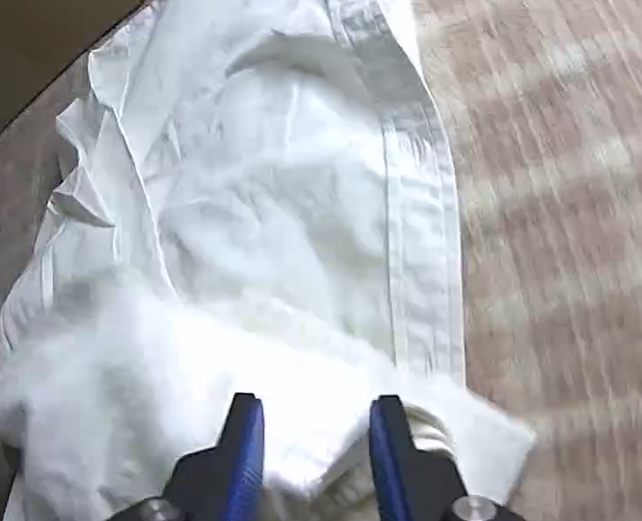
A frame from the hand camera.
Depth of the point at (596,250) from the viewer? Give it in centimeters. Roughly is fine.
That's 16 centimeters.
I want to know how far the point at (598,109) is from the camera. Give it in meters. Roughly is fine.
I'd estimate 0.17 meters.
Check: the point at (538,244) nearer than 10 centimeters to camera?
No.
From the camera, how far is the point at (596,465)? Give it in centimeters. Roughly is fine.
I'd estimate 15 centimeters.
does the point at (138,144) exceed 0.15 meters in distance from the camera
Yes.
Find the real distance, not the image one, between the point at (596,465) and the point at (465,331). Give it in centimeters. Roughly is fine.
Roughly 6 centimeters.
